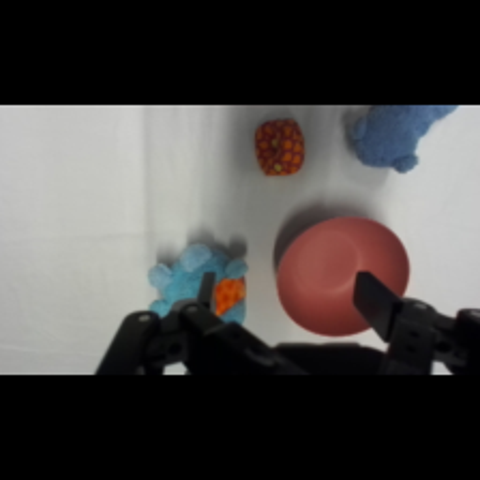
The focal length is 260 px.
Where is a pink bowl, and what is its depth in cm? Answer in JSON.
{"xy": [316, 281], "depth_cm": 41.4}
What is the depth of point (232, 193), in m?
0.379
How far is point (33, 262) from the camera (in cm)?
41.6
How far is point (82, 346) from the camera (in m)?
0.462
